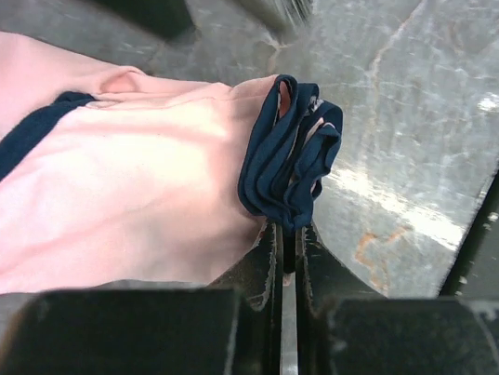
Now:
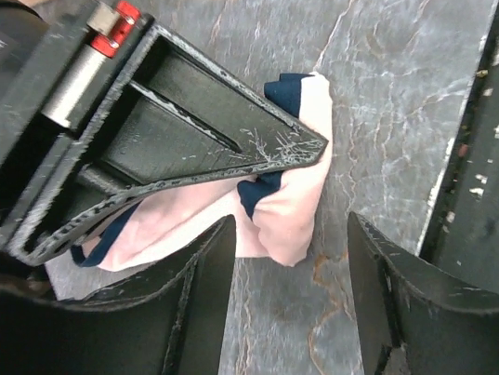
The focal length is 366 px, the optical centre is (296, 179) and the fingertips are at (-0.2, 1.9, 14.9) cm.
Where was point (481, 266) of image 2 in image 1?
out of view
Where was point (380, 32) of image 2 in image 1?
[461, 29]
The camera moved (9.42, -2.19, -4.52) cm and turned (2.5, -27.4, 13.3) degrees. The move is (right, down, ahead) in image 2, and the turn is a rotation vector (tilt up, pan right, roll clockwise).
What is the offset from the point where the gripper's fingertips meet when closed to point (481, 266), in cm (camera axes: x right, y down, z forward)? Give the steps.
Match in image 1: out of view, so can't triangulate
Depth ≈ 14.3 cm
Right of the camera = (x − centre x) × depth ÷ focal length = (481 − 296) × 14.3 ÷ 366 = 7.2 cm
Down from the camera = (y − centre y) × depth ÷ focal length = (266 − 179) × 14.3 ÷ 366 = 3.4 cm
From the fingertips = (right, down, depth) − fingertips = (7.2, 3.4, 14.3) − (-0.2, 1.9, 14.9) = (7.4, 1.5, -0.6) cm
If I closed now, would that point be between the fingertips? no
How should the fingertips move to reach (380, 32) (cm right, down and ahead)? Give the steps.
Match in image 1: (461, 29)
Lens distortion: small
Corrected for the turn = (461, 29) rotated by (-2.5, 27.4, -13.3) degrees = (682, -82)
Shift in x = 682 − 380 = 302 px
Pixels from centre = 682 − 296 = 386 px
Depth = (focal length × move right − pixels from centre × move ahead) ÷ shift = (366 × 9.42 − 386 × (-4.52)) ÷ 302 = (3447.72 − (-1744.72)) ÷ 302 = 5192.44 ÷ 302 = 17.2 cm
Right of the camera = (x − centre x) × depth ÷ focal length = (380 − 296) × 17.2 ÷ 366 = 3.9 cm
Down from the camera = (y − centre y) × depth ÷ focal length = (32 − 179) × 17.2 ÷ 366 = -6.9 cm
From the fingertips = (right, down, depth) − fingertips = (3.9, -6.9, 17.2) − (-0.2, 1.9, 14.9) = (4.1, -8.8, 2.3) cm
If I closed now, would that point be between the fingertips? no
